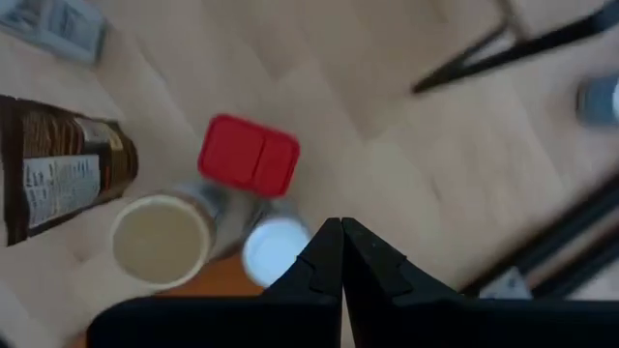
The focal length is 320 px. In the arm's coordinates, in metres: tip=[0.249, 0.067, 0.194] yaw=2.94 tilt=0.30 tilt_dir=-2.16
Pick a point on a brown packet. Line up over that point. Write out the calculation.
Brown packet: at (70, 155)
Spot straight below the gripper: (299, 176)
Error right in the image ≈ -0.158 m
Error up in the image ≈ 0.022 m
Image right, in the arm's axes = (cos(yaw), sin(yaw)) = (cos(2.94), sin(2.94)) = (-0.980, 0.200)
Image up, in the arm's axes = (-sin(yaw), cos(yaw)) = (-0.200, -0.980)
Move = error right × image right + error up × image up = -0.158 × (-0.980, 0.200) + 0.022 × (-0.200, -0.980) = (0.150, -0.053) m
New position = tip + move = (0.249, 0.067) + (0.150, -0.053) = (0.399, 0.014) m
Distance to move = √(0.150² + (-0.053)²) = 0.159 m
Lined up to begin with (within 0.02 m)? 0.159 ≥ 0.02, so no
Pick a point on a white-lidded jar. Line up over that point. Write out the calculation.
White-lidded jar: at (278, 240)
Spot straight below the gripper: (299, 176)
Error right in the image ≈ -0.021 m
Error up in the image ≈ -0.031 m
Image right, in the arm's axes = (cos(yaw), sin(yaw)) = (cos(2.94), sin(2.94)) = (-0.980, 0.200)
Image up, in the arm's axes = (-sin(yaw), cos(yaw)) = (-0.200, -0.980)
Move = error right × image right + error up × image up = -0.021 × (-0.980, 0.200) + (-0.031) × (-0.200, -0.980) = (0.027, 0.026) m
New position = tip + move = (0.249, 0.067) + (0.027, 0.026) = (0.276, 0.093) m
Distance to move = √(0.027² + 0.026²) = 0.037 m
Lined up to begin with (within 0.02 m)? 0.037 ≥ 0.02, so no
